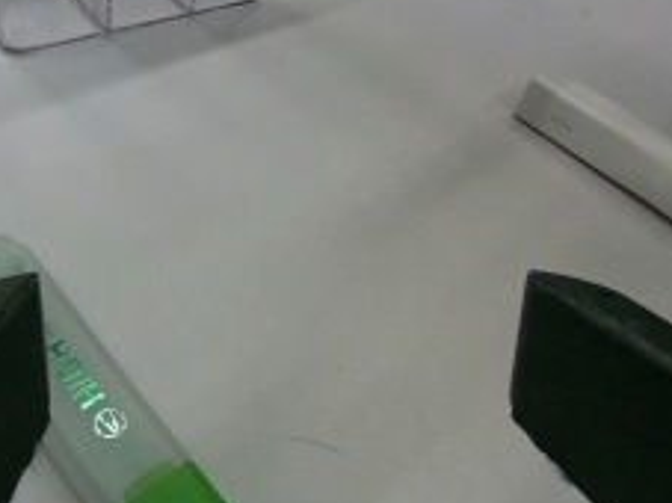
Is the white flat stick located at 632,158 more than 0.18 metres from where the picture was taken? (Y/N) Y.
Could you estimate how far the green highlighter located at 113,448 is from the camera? 13.7 centimetres.
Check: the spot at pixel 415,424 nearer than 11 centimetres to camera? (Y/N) N.
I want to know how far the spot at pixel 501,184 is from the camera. 26.4 centimetres.
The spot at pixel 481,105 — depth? 29.9 centimetres.
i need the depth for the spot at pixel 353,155 25.0 centimetres.
